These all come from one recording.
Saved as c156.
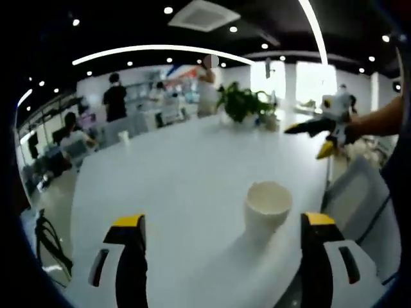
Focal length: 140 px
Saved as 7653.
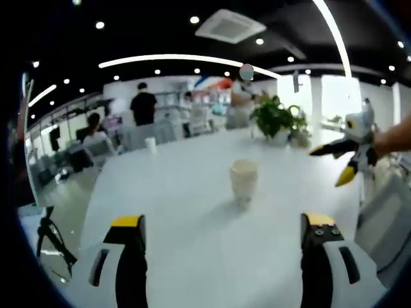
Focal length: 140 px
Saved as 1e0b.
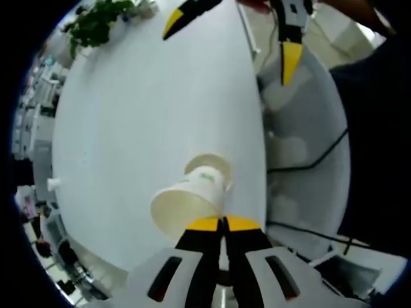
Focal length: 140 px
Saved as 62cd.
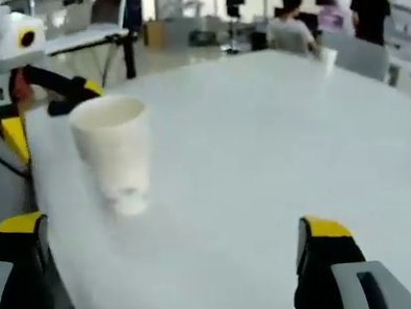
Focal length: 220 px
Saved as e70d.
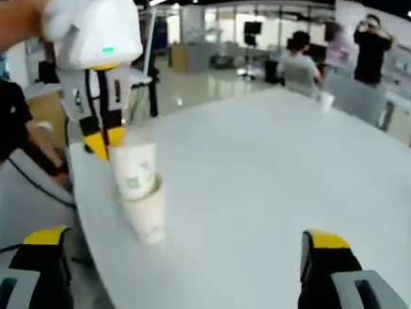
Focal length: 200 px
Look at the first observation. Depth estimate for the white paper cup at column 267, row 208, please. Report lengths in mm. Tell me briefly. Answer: Looks like 182 millimeters.
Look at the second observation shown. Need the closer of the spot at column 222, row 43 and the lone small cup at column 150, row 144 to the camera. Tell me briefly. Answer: the lone small cup at column 150, row 144
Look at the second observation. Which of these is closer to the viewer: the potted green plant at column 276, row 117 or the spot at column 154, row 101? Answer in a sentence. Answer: The closer one is the potted green plant at column 276, row 117.
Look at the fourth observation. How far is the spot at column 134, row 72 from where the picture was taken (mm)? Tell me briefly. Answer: Around 758 millimeters.
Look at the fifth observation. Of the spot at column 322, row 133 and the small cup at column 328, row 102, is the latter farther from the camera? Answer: yes
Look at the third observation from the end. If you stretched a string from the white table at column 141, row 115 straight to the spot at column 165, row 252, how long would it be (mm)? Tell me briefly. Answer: approx 359 millimeters
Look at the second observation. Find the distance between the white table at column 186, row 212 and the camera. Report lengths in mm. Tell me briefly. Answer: Roughly 335 millimeters.
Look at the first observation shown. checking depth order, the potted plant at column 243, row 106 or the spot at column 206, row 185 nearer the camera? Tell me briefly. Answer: Should be the spot at column 206, row 185.
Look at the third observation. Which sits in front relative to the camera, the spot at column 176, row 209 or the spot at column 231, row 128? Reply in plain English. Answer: The spot at column 176, row 209, by the look of it.
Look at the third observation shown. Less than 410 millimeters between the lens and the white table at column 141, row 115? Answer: yes
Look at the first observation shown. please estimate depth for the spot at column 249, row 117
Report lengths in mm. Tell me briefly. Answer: 883 millimeters or so.
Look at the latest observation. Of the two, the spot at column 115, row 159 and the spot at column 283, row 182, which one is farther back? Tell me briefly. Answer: Farther: the spot at column 283, row 182
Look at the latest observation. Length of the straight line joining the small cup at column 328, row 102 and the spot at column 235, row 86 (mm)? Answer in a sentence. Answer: I'd say 3396 millimeters.
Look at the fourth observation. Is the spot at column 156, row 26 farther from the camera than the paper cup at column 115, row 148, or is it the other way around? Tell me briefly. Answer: Looks like the spot at column 156, row 26.
